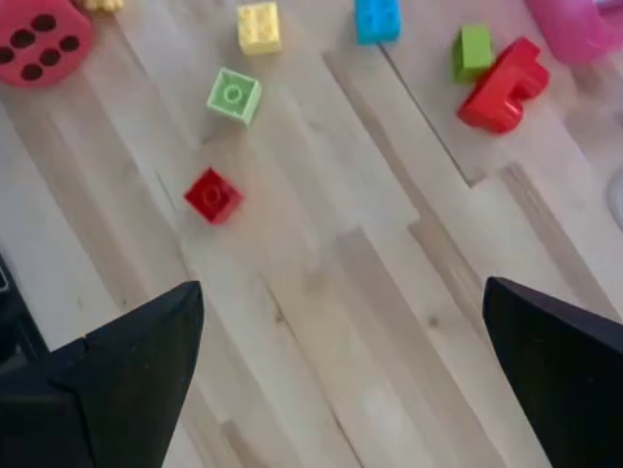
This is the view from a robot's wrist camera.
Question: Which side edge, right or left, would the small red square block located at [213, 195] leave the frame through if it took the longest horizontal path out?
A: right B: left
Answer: A: right

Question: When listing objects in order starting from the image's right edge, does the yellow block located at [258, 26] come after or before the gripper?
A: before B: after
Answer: B: after

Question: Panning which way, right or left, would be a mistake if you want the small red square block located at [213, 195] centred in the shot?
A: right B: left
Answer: A: right

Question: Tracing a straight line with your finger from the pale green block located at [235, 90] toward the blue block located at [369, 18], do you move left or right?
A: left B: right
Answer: B: right

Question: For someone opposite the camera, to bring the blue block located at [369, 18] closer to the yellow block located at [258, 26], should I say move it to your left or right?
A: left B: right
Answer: B: right

